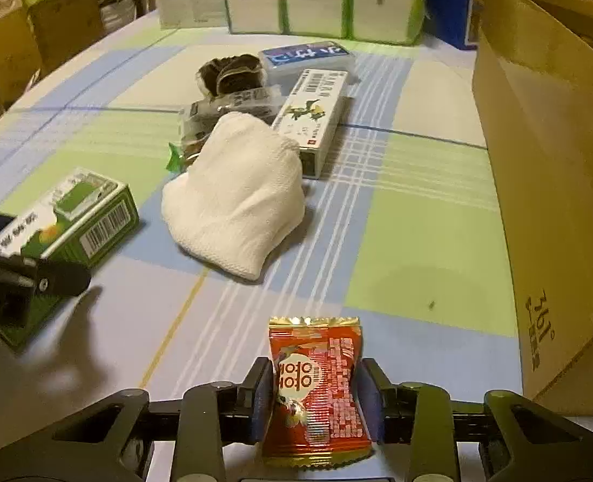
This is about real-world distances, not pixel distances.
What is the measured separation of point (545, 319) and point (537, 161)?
8.2 centimetres

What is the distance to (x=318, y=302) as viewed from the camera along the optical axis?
0.654 ft

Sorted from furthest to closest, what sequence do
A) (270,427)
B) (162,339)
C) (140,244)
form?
(140,244), (162,339), (270,427)

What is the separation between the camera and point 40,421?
154mm

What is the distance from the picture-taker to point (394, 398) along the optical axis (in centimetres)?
9.6

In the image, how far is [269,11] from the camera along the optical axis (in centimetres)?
47.5

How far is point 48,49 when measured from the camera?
0.980 meters

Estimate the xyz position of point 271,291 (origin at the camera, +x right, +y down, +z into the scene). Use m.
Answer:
(-0.013, 0.026, 0.206)

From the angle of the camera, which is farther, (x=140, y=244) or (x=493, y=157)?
(x=493, y=157)

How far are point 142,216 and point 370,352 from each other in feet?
0.559

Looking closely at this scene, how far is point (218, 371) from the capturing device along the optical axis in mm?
174

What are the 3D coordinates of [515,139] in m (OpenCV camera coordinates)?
(0.132, -0.064, 0.216)

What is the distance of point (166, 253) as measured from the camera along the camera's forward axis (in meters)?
0.229

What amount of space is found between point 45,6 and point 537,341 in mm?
1392

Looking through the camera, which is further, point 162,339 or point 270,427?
point 162,339

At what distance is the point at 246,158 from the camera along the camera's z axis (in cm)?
21.5

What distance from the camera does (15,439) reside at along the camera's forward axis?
14.7 cm

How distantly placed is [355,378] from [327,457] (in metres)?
0.030

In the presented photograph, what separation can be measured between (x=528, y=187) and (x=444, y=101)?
0.196 metres

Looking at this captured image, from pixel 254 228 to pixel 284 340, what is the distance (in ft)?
0.247

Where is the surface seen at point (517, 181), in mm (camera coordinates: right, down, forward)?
(128, -37, 210)

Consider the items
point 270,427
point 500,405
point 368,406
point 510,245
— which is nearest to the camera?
point 500,405

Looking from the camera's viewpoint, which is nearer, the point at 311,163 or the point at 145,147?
the point at 311,163
